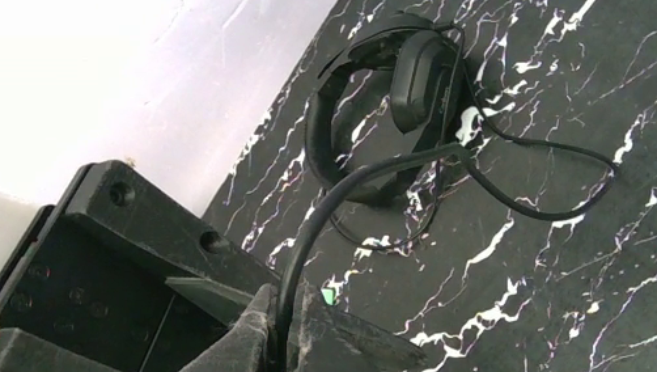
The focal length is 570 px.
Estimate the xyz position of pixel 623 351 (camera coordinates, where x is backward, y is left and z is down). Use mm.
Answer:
(-372, -197, 110)

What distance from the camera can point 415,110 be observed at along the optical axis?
474mm

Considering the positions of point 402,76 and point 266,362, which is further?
point 402,76

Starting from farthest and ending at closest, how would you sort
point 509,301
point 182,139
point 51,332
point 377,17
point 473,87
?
1. point 182,139
2. point 377,17
3. point 473,87
4. point 509,301
5. point 51,332

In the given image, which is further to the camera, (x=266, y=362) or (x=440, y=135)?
(x=440, y=135)

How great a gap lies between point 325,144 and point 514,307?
262 mm

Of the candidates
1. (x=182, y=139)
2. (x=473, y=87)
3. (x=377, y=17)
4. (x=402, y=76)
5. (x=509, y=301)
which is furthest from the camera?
(x=182, y=139)

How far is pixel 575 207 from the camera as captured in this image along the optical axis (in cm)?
42.1

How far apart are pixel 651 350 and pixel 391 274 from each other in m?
0.218

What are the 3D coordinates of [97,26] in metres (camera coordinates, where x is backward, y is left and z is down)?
(-0.582, 0.234, -0.160)

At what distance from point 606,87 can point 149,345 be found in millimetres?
385

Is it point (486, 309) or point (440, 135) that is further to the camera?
point (440, 135)

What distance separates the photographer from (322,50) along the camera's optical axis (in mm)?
666

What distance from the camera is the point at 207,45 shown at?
2.146 ft

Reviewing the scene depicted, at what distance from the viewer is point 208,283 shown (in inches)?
7.02

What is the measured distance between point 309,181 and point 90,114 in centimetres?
25.2

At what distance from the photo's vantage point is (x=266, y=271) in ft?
0.615

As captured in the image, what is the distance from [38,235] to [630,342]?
36.2cm

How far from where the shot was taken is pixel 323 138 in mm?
601

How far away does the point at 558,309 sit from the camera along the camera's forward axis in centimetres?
40.9

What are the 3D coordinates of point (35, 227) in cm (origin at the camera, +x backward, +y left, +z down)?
(-17.2, 9.0, 1.3)

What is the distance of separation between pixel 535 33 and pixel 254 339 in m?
0.453

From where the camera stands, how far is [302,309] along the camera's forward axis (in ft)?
0.392
